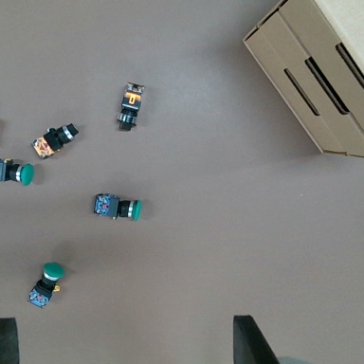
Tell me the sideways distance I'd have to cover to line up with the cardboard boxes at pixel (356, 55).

Close to 226 millimetres to the right.

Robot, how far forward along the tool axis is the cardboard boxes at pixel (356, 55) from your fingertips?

231 millimetres or so.

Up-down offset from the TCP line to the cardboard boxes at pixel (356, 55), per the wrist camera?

172 millimetres up in the tool frame.

